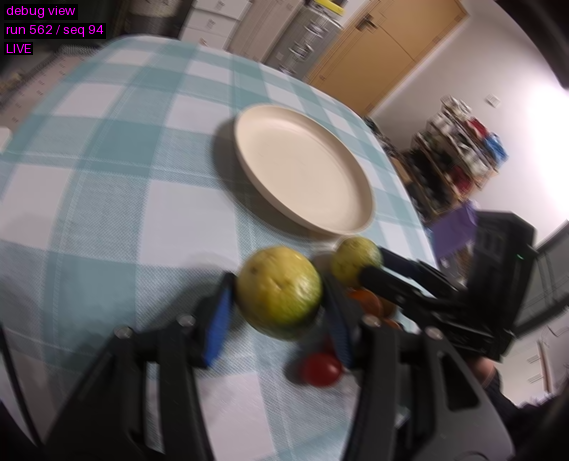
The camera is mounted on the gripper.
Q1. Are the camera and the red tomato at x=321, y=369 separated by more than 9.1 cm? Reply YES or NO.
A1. YES.

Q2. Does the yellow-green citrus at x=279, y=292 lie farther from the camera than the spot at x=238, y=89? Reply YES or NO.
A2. NO.

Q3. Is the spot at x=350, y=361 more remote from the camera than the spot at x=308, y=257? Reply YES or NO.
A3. NO.

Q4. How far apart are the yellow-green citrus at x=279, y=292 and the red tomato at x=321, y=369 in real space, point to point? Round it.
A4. 10 cm.

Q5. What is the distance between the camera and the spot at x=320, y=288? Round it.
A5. 11 cm.

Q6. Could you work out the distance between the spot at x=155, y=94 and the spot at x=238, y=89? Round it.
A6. 16 cm.

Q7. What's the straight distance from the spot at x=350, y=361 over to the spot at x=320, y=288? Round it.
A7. 5 cm.

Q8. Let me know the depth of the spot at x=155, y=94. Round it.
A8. 24 cm.

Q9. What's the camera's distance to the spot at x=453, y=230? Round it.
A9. 137 cm.

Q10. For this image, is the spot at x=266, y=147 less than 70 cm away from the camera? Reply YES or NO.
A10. YES.

